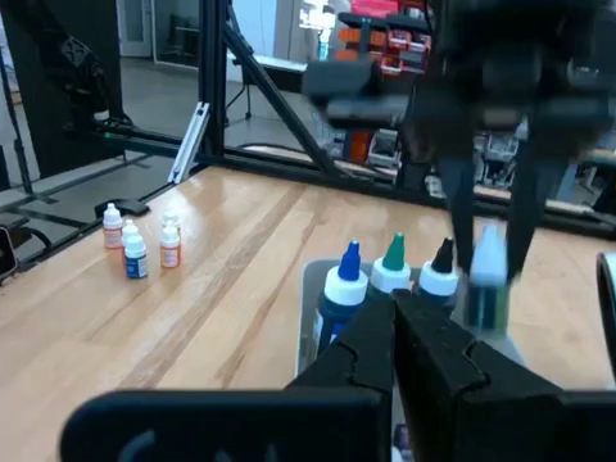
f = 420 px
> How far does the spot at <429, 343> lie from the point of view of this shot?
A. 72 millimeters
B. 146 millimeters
A.
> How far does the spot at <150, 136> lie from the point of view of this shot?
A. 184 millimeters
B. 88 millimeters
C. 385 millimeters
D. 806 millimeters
D.
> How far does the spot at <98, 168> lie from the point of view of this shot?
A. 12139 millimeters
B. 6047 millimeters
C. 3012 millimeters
C.
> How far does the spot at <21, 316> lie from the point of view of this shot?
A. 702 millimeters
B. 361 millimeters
B.
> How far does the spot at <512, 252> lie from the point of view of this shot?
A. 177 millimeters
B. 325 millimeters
A.
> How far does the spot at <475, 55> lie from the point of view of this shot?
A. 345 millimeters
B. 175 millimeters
B.
